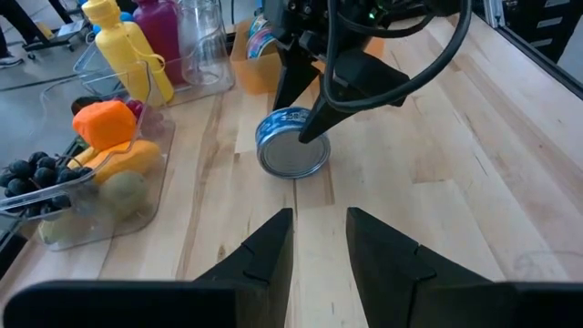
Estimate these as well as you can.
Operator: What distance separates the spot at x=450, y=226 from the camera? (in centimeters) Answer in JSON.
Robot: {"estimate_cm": 28.4}
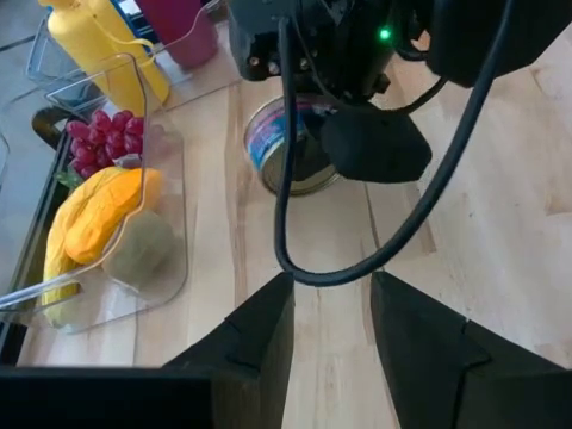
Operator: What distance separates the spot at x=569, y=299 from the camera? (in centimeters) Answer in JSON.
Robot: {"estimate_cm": 25.8}
